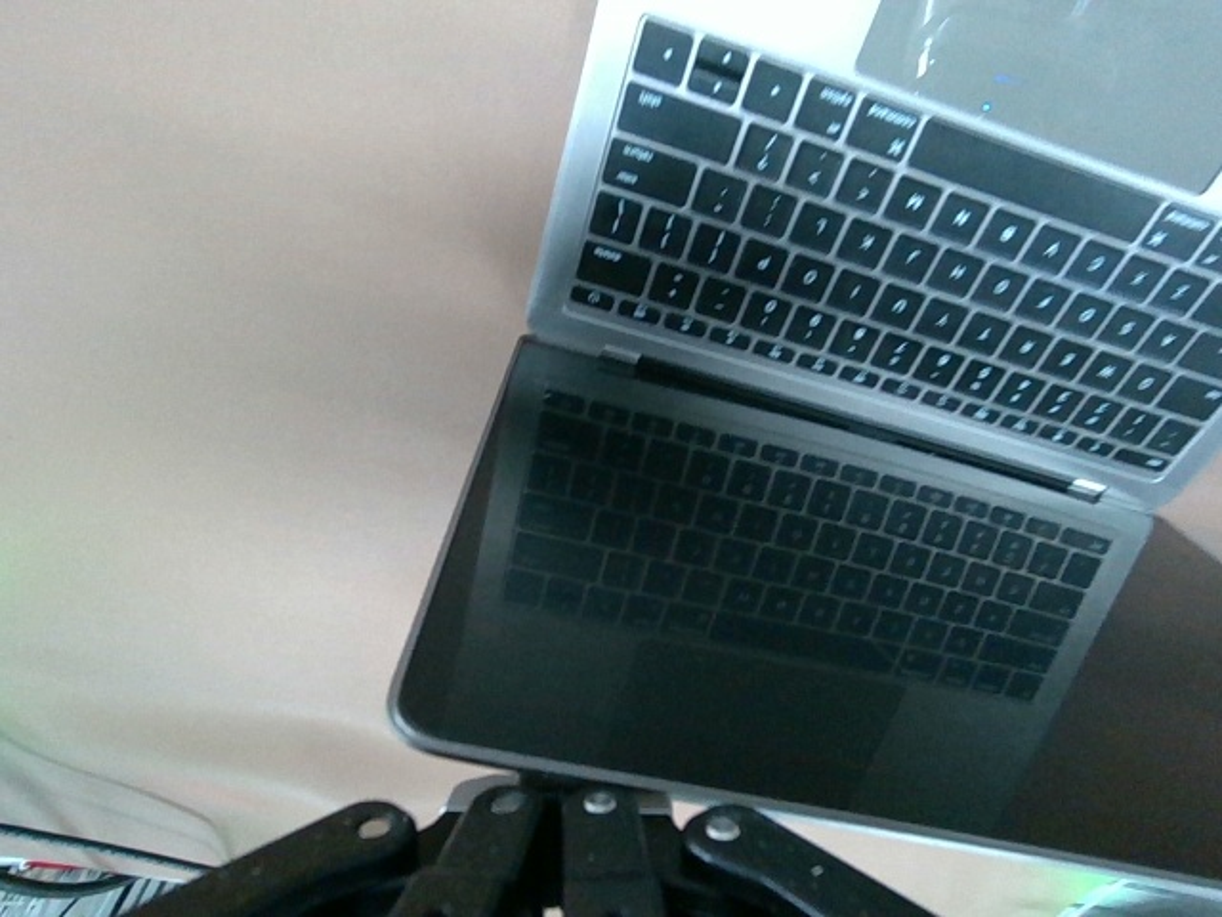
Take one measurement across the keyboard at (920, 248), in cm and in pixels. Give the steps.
Physical size ≈ 10.1 cm
Edge pixels: (879, 391), (956, 127)
Size in pixels = sqrt((956 - 879)^2 + (391 - 127)^2) = 275 px
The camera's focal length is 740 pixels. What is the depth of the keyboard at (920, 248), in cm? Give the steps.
Depth = focal length * physical size / size in pixels = 740 * 10.1 / 275 = 27.2 cm
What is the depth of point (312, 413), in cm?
32.4
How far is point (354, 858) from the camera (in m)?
0.102
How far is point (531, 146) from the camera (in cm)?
25.9
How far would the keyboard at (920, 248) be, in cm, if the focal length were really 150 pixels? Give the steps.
Depth = focal length * physical size / size in pixels = 150 * 10.1 / 275 = 5.5 cm
